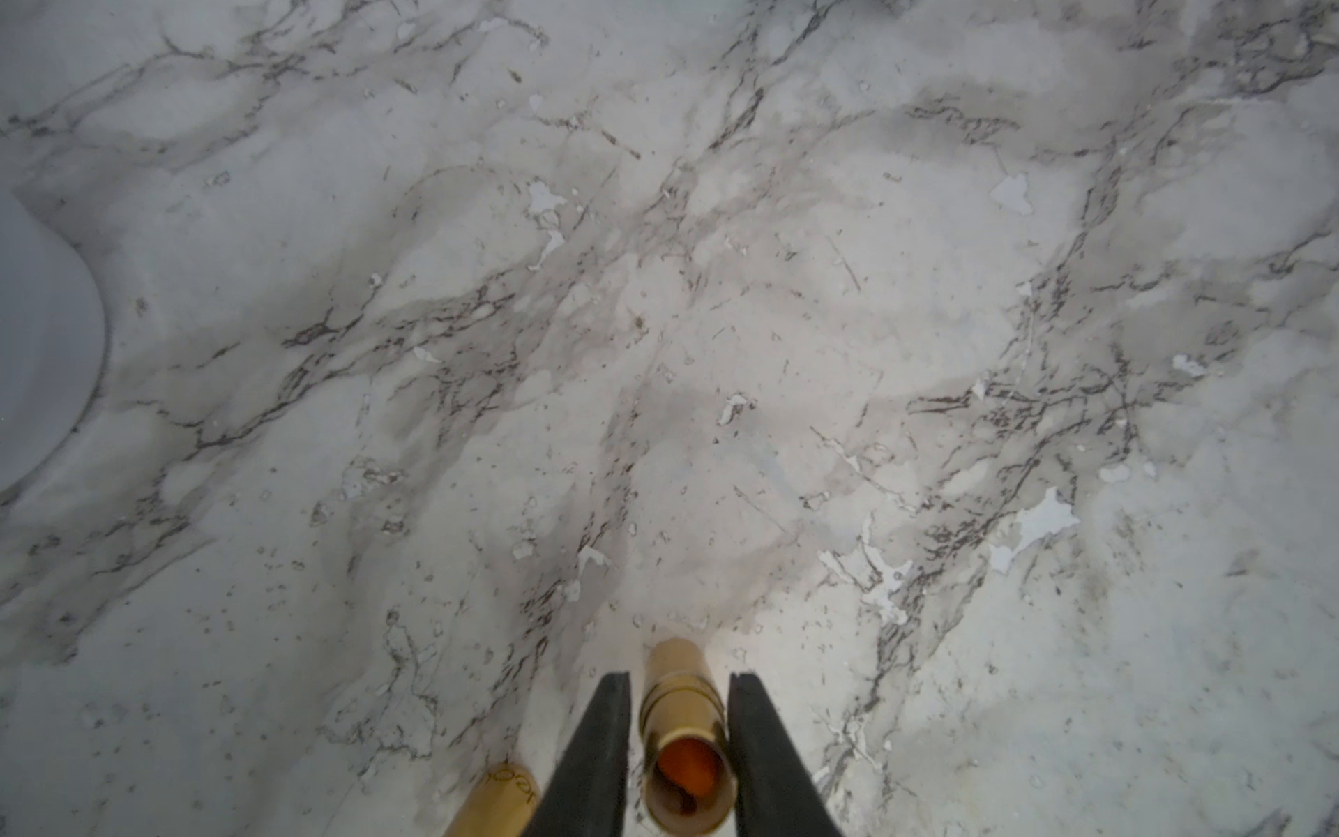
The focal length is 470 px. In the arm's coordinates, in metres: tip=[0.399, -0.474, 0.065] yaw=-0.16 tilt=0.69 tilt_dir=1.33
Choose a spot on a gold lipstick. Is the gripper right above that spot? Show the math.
Gold lipstick: at (685, 732)
Spot straight below the gripper: (676, 692)
Gap right in the picture ≈ 0.000 m
Gap up in the picture ≈ -0.001 m
Picture right, in the arm's axes = (cos(yaw), sin(yaw)) = (cos(-0.16), sin(-0.16)) = (0.987, -0.159)
Picture up, in the arm's axes = (-sin(yaw), cos(yaw)) = (0.159, 0.987)
Move = gap right * picture right + gap up * picture up = 0.000 * (0.987, -0.159) + (-0.001) * (0.159, 0.987) = (0.000, -0.001) m
Target = tip + move = (0.399, -0.474) + (0.000, -0.001) = (0.399, -0.475) m
Length of the move = sqrt(0.000^2 + (-0.001)^2) = 0.001 m
Lined up (within 0.02 m)? 0.001 < 0.02, so yes
